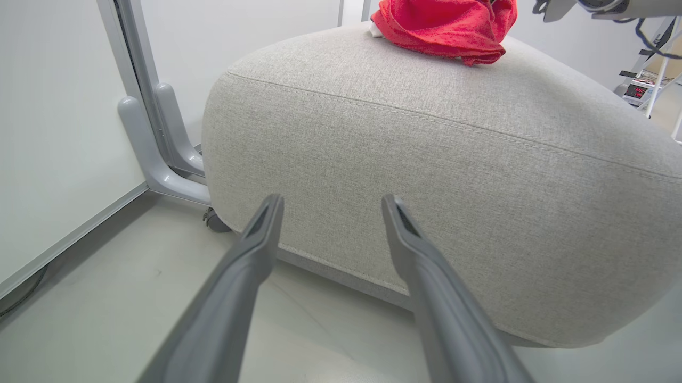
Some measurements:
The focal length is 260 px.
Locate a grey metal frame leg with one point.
(141, 138)
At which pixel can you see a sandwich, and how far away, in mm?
I can't spot any sandwich.
